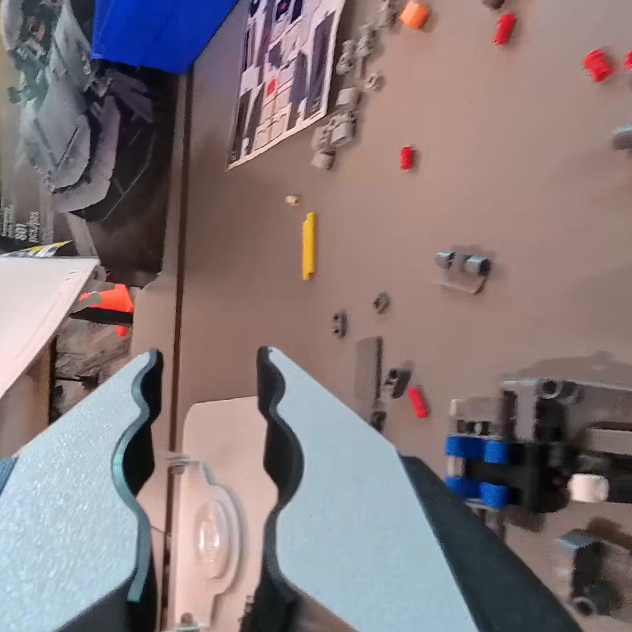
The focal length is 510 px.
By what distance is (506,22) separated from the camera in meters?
0.26

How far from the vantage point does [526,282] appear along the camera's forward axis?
227 mm

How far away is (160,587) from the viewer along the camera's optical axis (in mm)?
465

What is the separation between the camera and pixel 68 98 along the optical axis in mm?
544

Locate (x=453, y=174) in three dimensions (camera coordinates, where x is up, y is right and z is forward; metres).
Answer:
(0.059, 0.056, 0.269)

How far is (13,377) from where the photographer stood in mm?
259

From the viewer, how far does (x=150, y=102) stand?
60.2 cm

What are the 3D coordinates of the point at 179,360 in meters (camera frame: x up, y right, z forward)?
(-0.050, -0.147, 0.507)

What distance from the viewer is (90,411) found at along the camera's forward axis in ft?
0.32

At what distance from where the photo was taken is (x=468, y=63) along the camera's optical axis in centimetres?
27.5

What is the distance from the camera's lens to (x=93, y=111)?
0.56 meters
